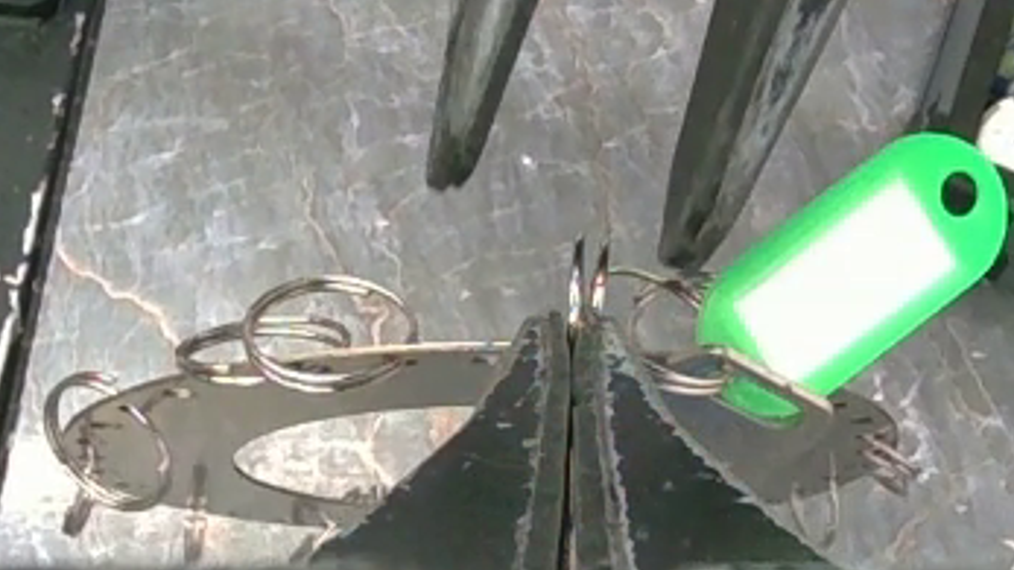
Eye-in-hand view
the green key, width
2.1 cm

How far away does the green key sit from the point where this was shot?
16.5 cm

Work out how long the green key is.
4.3 cm

